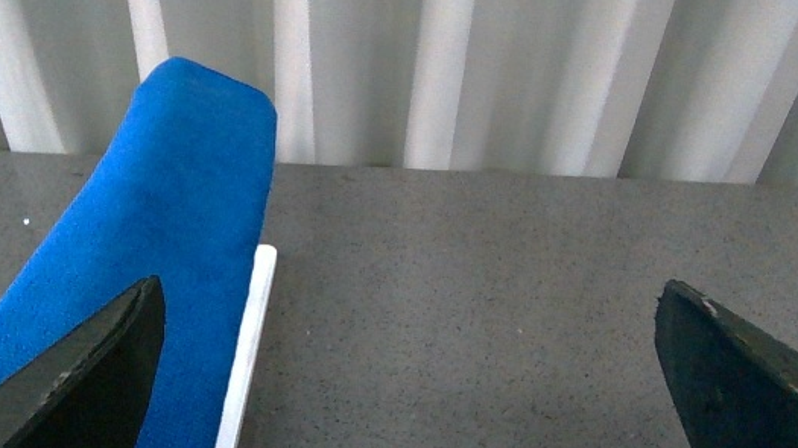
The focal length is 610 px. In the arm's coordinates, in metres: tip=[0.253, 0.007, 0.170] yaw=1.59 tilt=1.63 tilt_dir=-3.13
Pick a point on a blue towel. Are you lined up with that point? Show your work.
Blue towel: at (169, 205)
Spot straight below the gripper: below the picture
Offset right in the picture ≈ -0.105 m
Offset up in the picture ≈ 0.214 m
Picture right, in the arm's axes = (cos(yaw), sin(yaw)) = (cos(1.59), sin(1.59)) = (-0.019, 1.000)
Picture up, in the arm's axes = (-sin(yaw), cos(yaw)) = (-1.000, -0.019)
Move = offset right × picture right + offset up × picture up = -0.105 × (-0.019, 1.000) + 0.214 × (-1.000, -0.019) = (-0.212, -0.109) m
Goal = tip + move = (0.253, 0.007) + (-0.212, -0.109) = (0.041, -0.102) m
Distance to move = √((-0.212)² + (-0.109)²) = 0.238 m
Lined up (within 0.02 m)? 0.238 ≥ 0.02, so no
